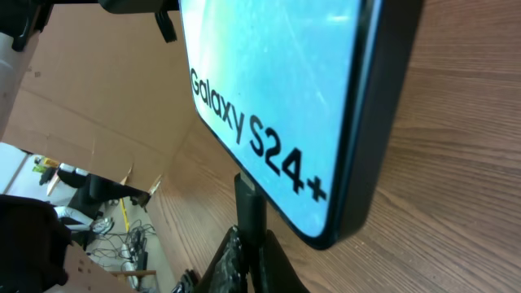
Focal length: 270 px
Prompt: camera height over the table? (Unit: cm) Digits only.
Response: 40.0

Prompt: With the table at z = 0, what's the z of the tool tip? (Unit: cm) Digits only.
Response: 32.7

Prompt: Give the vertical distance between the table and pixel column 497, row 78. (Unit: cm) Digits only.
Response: 0.0

